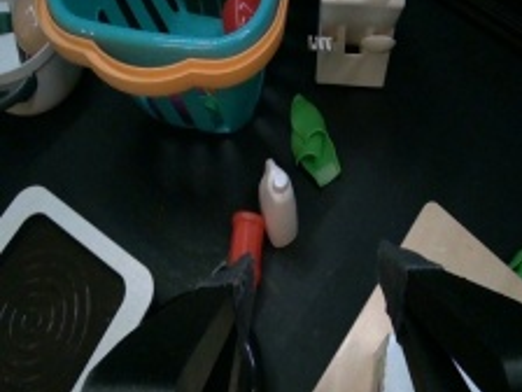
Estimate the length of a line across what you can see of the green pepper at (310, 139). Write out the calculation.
True size ≈ 3.8 cm
Edges: (292, 147), (326, 133)
Size in the image = √((326 − 292)² + (147 − 133)²) = 37 px
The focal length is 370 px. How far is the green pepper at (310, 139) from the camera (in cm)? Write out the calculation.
Distance from the camera = focal length × true size ÷ size in the image = 370 × 3.8 ÷ 37 = 38.0 cm
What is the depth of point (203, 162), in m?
0.39
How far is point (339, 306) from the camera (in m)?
0.34
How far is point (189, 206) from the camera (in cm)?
37.5
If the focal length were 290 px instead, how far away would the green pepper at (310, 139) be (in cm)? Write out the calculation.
Distance from the camera = focal length × true size ÷ size in the image = 290 × 3.8 ÷ 37 = 29.8 cm
